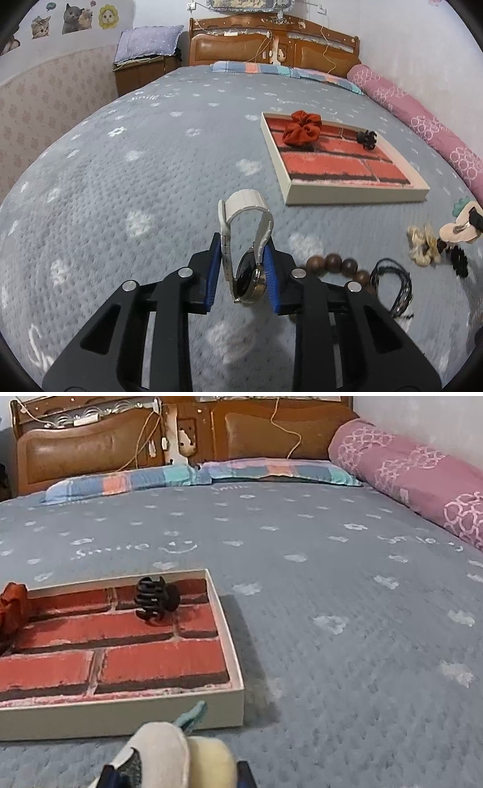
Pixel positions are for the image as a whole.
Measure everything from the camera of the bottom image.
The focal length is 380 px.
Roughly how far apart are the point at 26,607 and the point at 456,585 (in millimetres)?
594

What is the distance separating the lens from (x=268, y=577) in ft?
1.743

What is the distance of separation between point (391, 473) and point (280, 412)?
0.808 metres

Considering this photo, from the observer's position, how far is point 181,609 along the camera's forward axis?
17.27 inches

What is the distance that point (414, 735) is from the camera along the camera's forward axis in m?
0.251

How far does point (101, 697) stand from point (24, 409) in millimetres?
2086

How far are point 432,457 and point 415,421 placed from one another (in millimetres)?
282

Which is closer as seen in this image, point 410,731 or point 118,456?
point 410,731

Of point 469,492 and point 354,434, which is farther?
point 354,434

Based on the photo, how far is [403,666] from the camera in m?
0.334

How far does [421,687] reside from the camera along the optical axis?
303mm

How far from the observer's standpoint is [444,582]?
53.5cm

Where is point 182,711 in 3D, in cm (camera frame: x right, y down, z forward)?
(-4.0, 8.2, 25.1)

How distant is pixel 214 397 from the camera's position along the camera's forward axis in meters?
1.824

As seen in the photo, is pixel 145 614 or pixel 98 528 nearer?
pixel 145 614

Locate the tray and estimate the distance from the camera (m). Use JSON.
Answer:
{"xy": [61, 721], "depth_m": 0.237}

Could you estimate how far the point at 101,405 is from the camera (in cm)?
176.9

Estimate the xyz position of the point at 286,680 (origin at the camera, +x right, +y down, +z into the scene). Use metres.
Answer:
(0.039, 0.073, 0.317)
